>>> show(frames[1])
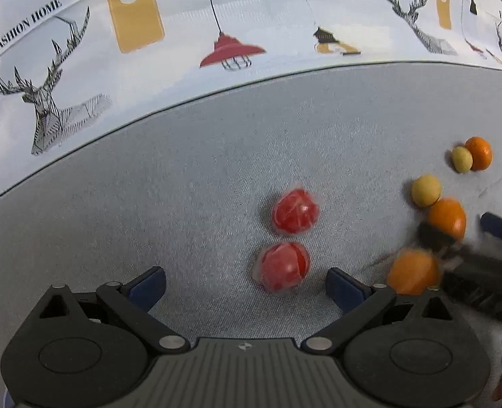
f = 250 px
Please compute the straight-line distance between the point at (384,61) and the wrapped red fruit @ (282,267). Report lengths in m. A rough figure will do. 0.30
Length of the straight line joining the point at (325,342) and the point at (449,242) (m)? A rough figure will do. 0.13
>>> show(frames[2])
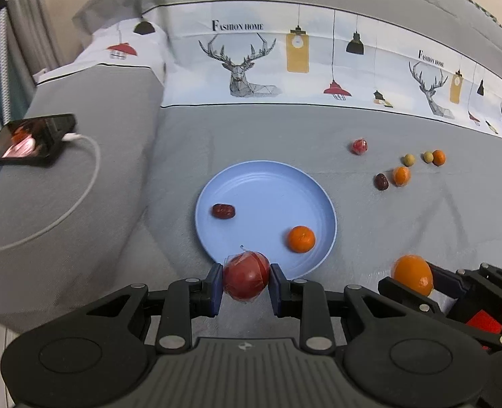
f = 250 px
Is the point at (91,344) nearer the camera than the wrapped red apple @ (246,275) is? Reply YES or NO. YES
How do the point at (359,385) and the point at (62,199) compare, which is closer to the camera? point at (359,385)
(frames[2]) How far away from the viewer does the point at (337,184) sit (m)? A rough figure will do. 0.40
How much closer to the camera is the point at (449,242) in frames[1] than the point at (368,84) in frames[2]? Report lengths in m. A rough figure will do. 0.45
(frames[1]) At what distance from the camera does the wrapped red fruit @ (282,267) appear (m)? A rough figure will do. 0.13
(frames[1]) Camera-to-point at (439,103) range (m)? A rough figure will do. 0.22
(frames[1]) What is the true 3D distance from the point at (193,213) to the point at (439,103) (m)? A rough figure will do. 0.31
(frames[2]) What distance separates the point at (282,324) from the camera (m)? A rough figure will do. 0.28
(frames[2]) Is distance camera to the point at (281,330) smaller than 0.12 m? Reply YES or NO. NO
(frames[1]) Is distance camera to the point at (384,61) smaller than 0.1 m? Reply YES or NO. NO
